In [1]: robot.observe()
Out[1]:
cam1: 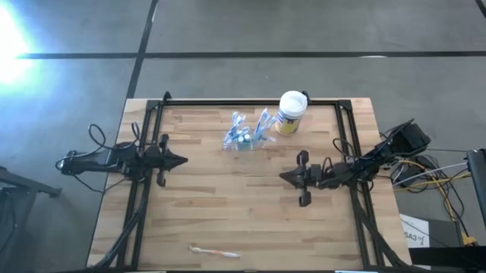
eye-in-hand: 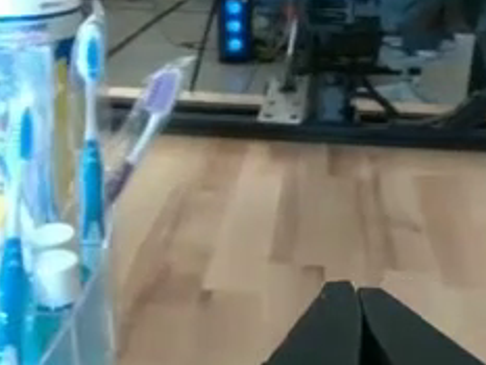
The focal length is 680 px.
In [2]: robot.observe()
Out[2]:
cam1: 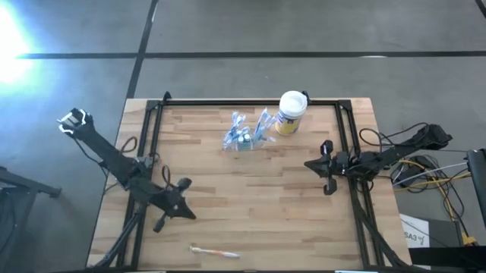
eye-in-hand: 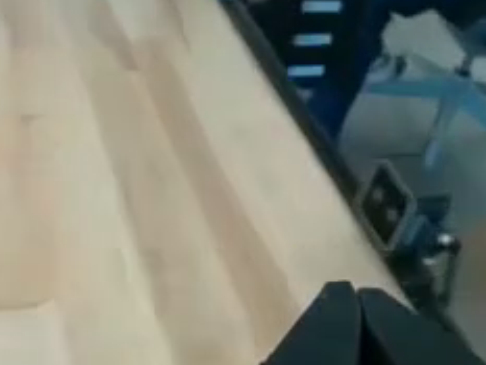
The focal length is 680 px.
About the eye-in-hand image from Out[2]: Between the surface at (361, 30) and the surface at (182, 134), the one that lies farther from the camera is the surface at (361, 30).
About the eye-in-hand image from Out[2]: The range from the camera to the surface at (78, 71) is 55.2 centimetres.
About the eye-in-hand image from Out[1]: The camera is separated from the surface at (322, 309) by 9.6 centimetres.
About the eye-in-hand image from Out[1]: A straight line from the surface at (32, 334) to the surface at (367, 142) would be 47.6 centimetres long.
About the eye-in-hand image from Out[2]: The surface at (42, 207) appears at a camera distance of 43.4 centimetres.
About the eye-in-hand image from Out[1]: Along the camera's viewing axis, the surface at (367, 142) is 72.4 centimetres out.
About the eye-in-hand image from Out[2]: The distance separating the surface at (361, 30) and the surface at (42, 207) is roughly 53.4 centimetres.
